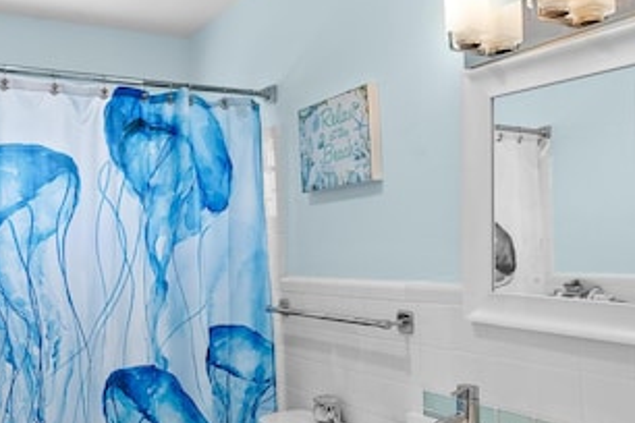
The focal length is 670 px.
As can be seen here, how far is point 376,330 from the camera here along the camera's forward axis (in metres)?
2.01

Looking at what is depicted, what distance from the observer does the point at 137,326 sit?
2.08 meters

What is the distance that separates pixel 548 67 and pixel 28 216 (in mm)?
1431

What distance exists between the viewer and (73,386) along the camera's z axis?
6.33ft

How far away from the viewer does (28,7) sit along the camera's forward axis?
2678 millimetres

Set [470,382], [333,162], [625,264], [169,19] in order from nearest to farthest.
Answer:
[625,264] < [470,382] < [333,162] < [169,19]

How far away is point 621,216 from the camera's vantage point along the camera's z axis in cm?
142

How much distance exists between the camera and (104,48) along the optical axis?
297cm

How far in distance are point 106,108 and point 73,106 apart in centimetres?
10

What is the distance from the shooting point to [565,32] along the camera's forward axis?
155 centimetres

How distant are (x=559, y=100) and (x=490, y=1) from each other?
320 mm

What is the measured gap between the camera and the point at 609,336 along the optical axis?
1.40m

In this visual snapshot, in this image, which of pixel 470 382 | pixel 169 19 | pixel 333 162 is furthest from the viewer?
pixel 169 19

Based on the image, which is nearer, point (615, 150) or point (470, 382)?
point (615, 150)

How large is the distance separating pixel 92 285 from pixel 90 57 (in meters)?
1.33

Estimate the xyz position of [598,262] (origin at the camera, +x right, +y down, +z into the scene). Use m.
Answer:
(0.57, 0.11, 1.46)

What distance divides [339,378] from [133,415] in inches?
26.9

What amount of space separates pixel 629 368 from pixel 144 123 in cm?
153

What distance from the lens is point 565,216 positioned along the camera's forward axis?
1530 mm

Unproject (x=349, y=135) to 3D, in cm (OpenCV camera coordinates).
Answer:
(9, -23, 214)

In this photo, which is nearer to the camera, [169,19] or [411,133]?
[411,133]

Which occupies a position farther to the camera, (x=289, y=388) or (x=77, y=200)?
(x=289, y=388)

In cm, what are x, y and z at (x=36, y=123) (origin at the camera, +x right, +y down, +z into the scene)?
(-85, -27, 197)
